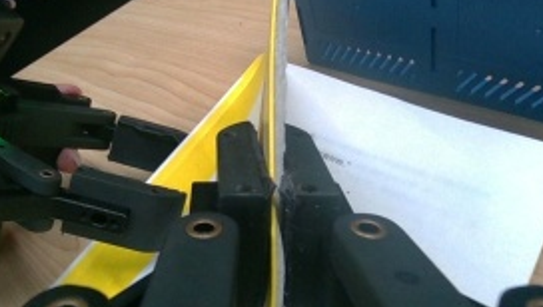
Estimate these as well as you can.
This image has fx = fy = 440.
### Guess how far the blue rack at [482, 4] is from the lens. Give it in inches. No need to be exact. Spell it out.
Seven inches

### please estimate depth for the point at [382, 186]
Give it in inches. No need to be exact. Spell it out.
Eight inches

### What's the spatial distance between the white page at [442, 184] and the blue rack at [482, 4] (inches)? No need to be exact. Spell it out.
Three inches

### How far into the scene is the white page at [442, 184], counting from the camera (inches)? No need to be exact. Spell it out.
Eight inches

### Which lies at a shorter distance from the camera: the point at [320, 48] or the point at [340, 304]?
The point at [340, 304]

